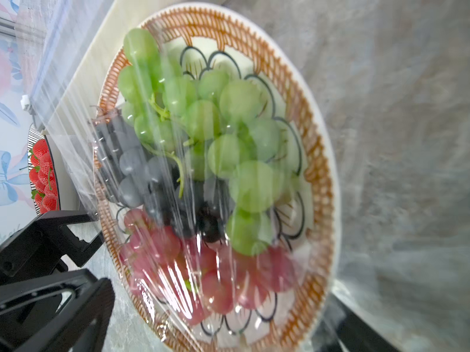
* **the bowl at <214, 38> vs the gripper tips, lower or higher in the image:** higher
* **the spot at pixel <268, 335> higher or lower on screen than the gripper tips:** lower
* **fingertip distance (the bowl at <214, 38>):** 113 mm
